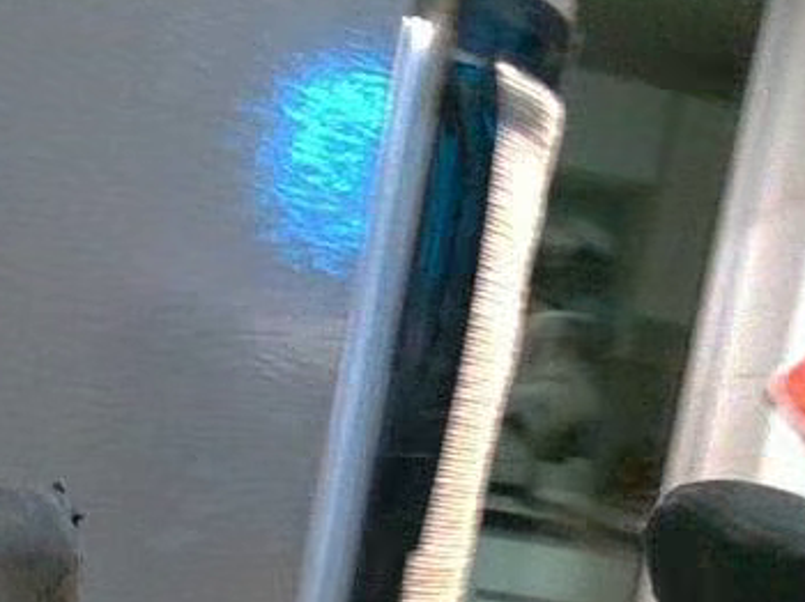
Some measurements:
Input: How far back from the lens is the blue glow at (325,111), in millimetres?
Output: I'd say 243 millimetres.
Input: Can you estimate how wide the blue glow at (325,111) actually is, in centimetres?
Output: My estimate is 3.1 centimetres.
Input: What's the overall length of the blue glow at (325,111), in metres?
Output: Best guess, 0.056 metres.
